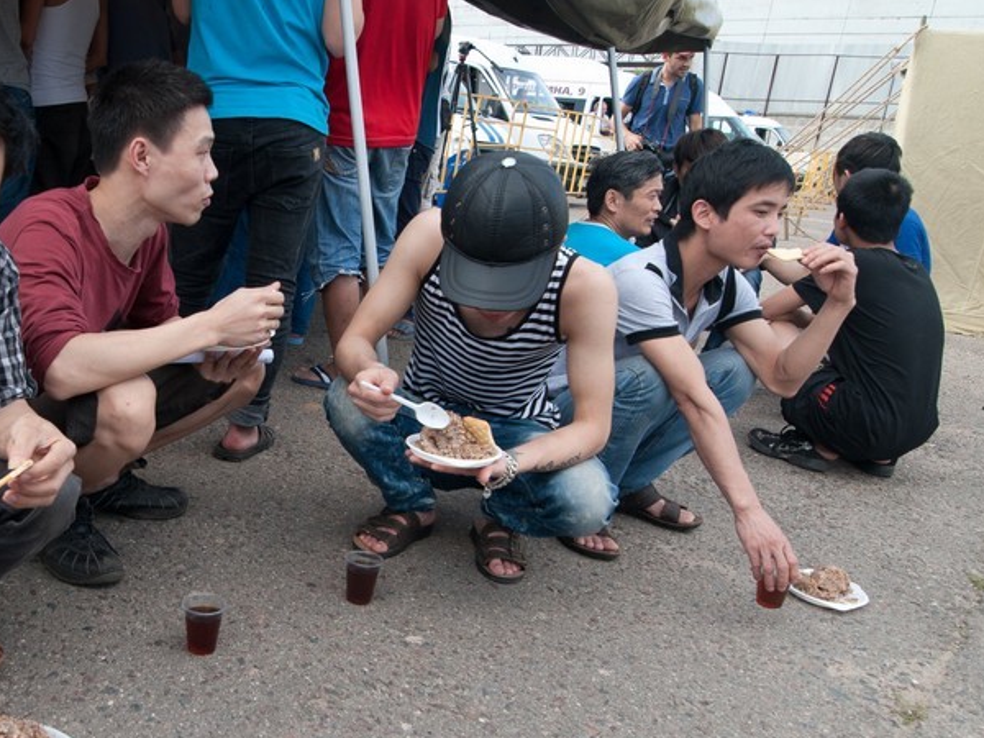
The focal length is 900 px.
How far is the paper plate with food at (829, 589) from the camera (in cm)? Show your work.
Edges: (796, 578), (869, 599)
Real span ≈ 25.6 cm
Span in pixels = √((869 − 796)² + (599 − 578)²) = 76 px
Distance = focal length × real span ÷ span in pixels = 900 × 25.6 ÷ 76 = 303.2 cm
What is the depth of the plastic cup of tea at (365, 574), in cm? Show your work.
Edges: (366, 551), (355, 605)
Real span ≈ 16.1 cm
Span in pixels = √((366 − 355)² + (605 − 551)²) = 55 px
Distance = focal length × real span ÷ span in pixels = 900 × 16.1 ÷ 55 = 263.5 cm
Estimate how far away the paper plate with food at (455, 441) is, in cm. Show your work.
Edges: (409, 449), (503, 449)
Real span ≈ 26.5 cm
Span in pixels = 503 − 409 = 94 px
Distance = focal length × real span ÷ span in pixels = 900 × 26.5 ÷ 94 = 253.7 cm
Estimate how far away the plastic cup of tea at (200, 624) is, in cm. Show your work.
Edges: (202, 592), (202, 655)
Real span ≈ 16.1 cm
Span in pixels = 655 − 592 = 63 px
Distance = focal length × real span ÷ span in pixels = 900 × 16.1 ÷ 63 = 230.0 cm
